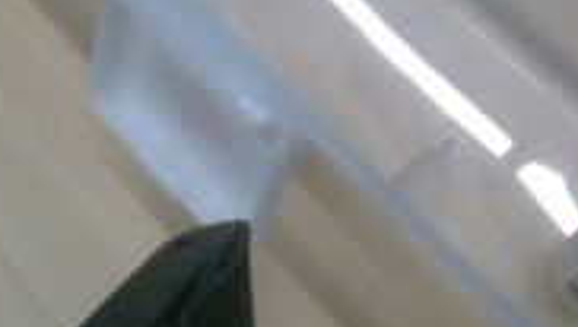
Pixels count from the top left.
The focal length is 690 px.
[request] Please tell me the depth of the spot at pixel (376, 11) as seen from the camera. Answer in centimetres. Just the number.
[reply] 26.4
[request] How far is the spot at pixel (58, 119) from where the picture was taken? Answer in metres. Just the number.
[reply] 0.279
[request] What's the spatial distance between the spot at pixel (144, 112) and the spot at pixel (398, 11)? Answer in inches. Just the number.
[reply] 4.2
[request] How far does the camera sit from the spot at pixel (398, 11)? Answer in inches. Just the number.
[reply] 10.3
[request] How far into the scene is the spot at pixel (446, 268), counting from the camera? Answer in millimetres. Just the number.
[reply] 234
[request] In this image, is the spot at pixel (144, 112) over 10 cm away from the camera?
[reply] Yes
